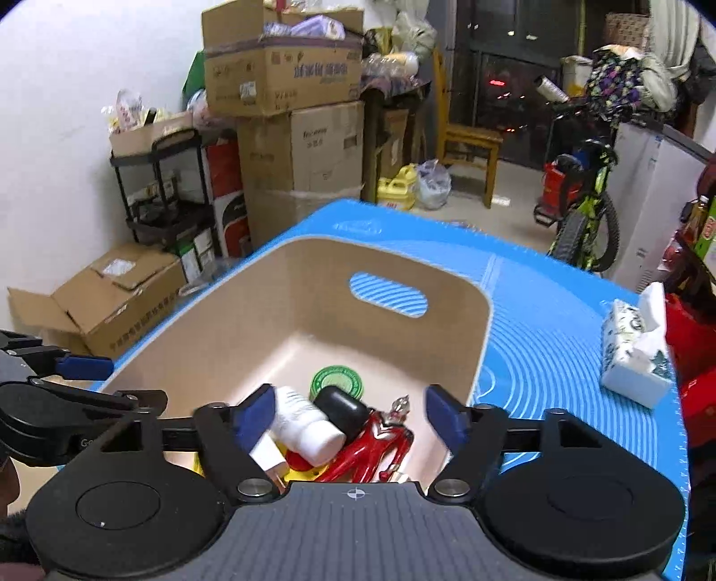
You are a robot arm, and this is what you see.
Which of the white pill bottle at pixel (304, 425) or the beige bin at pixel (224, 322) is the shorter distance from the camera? Pretty sure it's the white pill bottle.
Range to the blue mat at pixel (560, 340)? I'd say 0.377m.
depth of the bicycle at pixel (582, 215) 0.631m or so.
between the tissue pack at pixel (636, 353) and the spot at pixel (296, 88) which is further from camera the spot at pixel (296, 88)
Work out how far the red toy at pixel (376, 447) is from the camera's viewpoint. About 0.249m from the camera.
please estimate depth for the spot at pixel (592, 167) Maybe 0.689m.
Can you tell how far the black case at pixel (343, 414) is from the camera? 0.254m from the camera.
